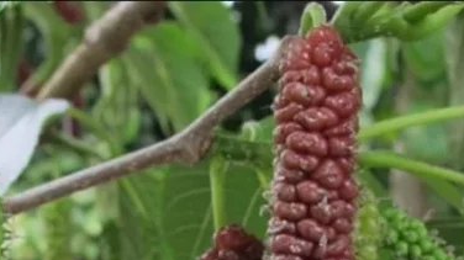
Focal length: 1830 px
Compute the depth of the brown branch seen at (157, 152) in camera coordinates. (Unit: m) approx. 0.358 meters
